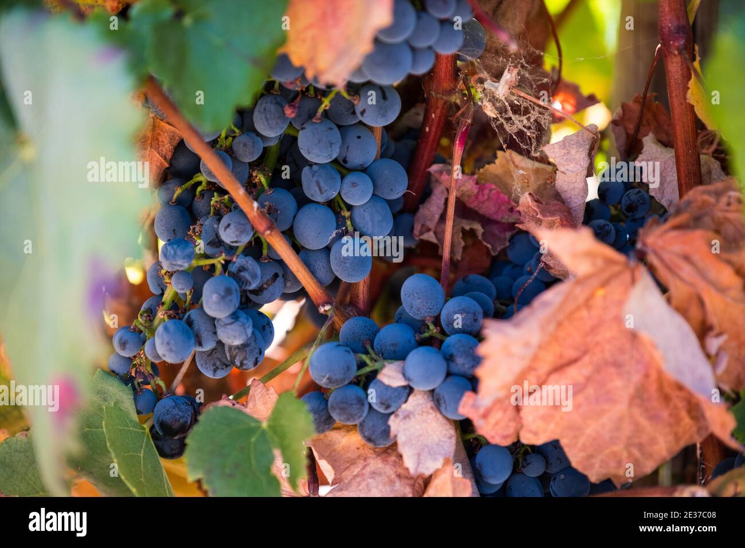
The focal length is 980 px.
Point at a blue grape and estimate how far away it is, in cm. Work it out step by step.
Pixel: (387, 62)
Opposite edges: (365, 72), (410, 52)
Size in pixels = √((410 - 365)² + (72 - 52)²) = 49 px
Physical size ≈ 1.4 cm
Depth = focal length · physical size / size in pixels = 980 · 1.4 / 49 = 28.0 cm
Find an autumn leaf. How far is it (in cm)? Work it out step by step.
Pixel: (598, 369)
Opposite edges: (493, 320), (730, 443)
Size in pixels = √((730 - 493)² + (443 - 320)²) = 267 px
Physical size ≈ 7.4 cm
Depth = focal length · physical size / size in pixels = 980 · 7.4 / 267 = 27.2 cm
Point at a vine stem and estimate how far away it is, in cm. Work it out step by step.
Pixel: (244, 201)
Opposite edges: (148, 81), (342, 322)
Size in pixels = √((342 - 148)² + (322 - 81)²) = 309 px
Physical size ≈ 9.1 cm
Depth = focal length · physical size / size in pixels = 980 · 9.1 / 309 = 28.9 cm
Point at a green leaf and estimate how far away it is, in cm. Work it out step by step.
Pixel: (96, 434)
Opposite edges: (97, 488), (108, 374)
Size in pixels = √((108 - 97)² + (488 - 374)²) = 115 px
Physical size ≈ 3.7 cm
Depth = focal length · physical size / size in pixels = 980 · 3.7 / 115 = 31.5 cm
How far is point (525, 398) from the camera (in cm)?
27.7
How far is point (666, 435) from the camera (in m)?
0.273
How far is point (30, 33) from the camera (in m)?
0.259
